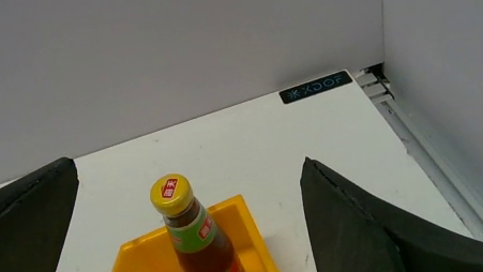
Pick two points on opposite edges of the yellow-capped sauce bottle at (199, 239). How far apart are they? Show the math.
Physical size ≈ 4.3 cm
Edge pixels: (175, 251), (221, 230)
Size in pixels = √((221 − 175)² + (251 − 230)²) = 51 px
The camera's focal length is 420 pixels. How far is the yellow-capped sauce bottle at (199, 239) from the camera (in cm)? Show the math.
Depth = focal length × physical size ÷ size in pixels = 420 × 4.3 ÷ 51 = 35.4 cm
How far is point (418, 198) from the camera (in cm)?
46.8
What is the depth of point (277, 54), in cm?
63.4
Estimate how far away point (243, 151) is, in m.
0.603
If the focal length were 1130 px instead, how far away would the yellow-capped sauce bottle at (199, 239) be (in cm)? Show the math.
Depth = focal length × physical size ÷ size in pixels = 1130 × 4.3 ÷ 51 = 95.3 cm
